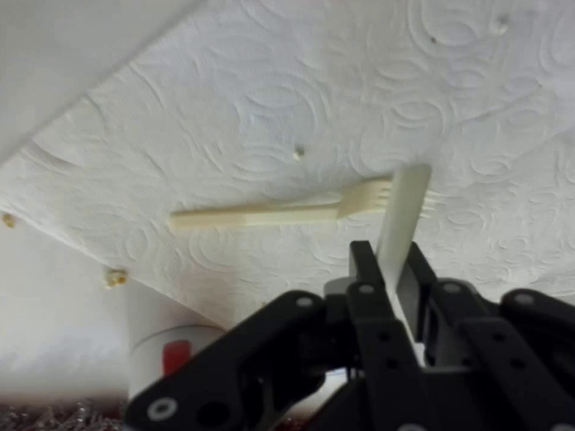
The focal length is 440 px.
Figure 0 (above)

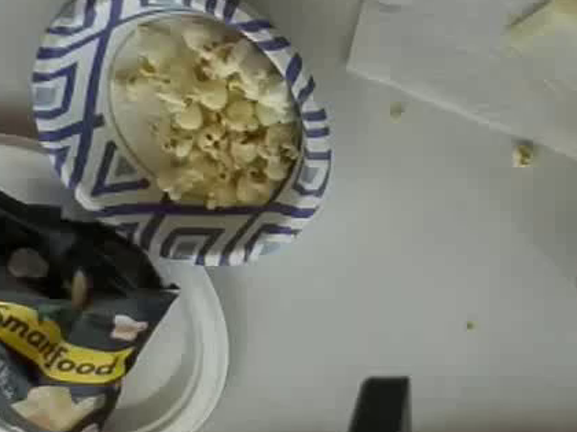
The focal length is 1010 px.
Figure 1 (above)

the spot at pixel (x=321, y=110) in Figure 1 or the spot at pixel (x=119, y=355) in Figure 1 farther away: The spot at pixel (x=119, y=355) in Figure 1
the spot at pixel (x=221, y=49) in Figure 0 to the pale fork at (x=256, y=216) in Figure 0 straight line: 93 millimetres
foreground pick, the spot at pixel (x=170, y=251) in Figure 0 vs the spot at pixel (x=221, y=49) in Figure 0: The spot at pixel (x=221, y=49) in Figure 0
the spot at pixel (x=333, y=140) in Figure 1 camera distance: 544 millimetres
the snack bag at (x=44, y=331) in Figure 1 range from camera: 593 millimetres
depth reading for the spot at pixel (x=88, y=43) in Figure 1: 531 millimetres
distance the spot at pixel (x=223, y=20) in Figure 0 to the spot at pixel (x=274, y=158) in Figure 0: 73 millimetres
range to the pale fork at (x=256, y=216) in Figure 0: 243 millimetres
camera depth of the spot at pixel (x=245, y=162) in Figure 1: 554 millimetres
